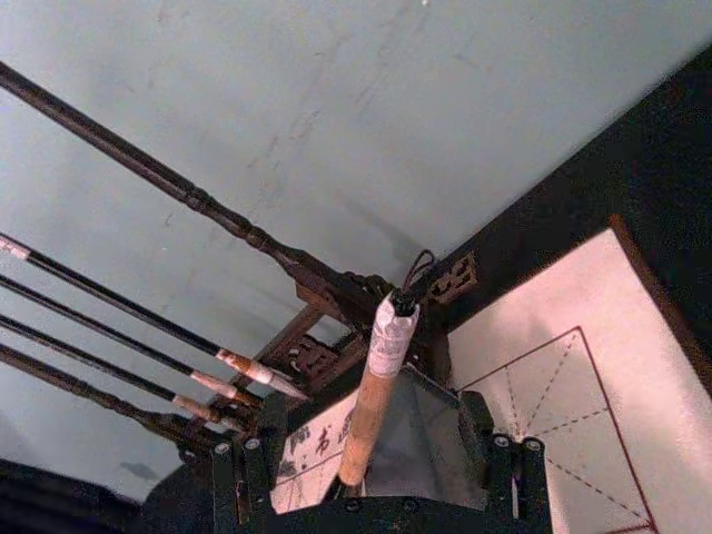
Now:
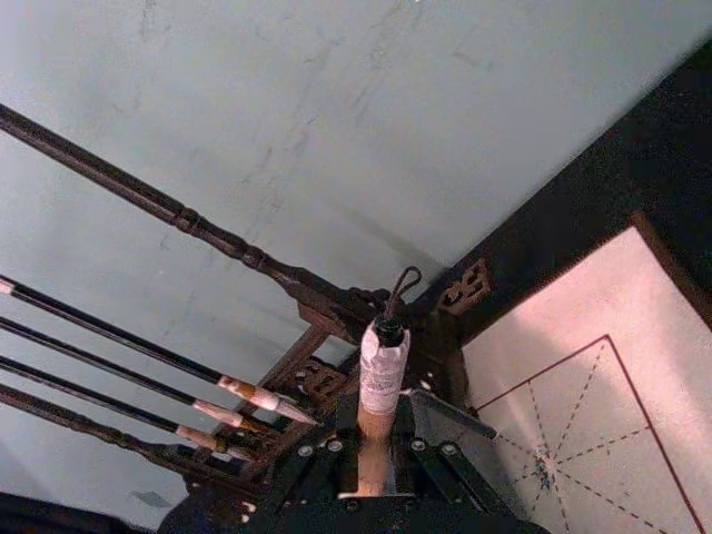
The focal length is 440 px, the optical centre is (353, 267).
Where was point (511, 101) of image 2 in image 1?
[507, 104]
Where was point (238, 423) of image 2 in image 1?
[233, 394]
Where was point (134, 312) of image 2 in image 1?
[134, 285]
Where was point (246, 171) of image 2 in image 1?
[252, 156]
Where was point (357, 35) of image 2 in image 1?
[366, 32]
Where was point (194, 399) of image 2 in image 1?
[192, 370]
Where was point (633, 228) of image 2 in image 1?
[610, 230]
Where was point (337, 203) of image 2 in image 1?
[337, 191]
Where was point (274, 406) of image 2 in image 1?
[268, 380]
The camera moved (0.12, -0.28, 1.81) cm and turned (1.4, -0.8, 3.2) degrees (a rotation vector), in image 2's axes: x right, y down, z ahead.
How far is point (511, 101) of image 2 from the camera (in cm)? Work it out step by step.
In image 1: (507, 104)
Lens distortion: small
Without the rotation = (507, 104) rotated by (-1.4, 0.8, -3.2) degrees = (503, 107)
Shift in x = 503 − 511 = -8 px, too small to triangulate
Depth ≈ 29.6 cm
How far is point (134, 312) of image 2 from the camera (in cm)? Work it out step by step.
In image 1: (134, 285)
Lens distortion: small
Without the rotation = (134, 285) rotated by (-1.4, 0.8, -3.2) degrees = (143, 308)
Shift in x = 143 − 134 = 9 px, too small to triangulate
Depth ≈ 46.1 cm
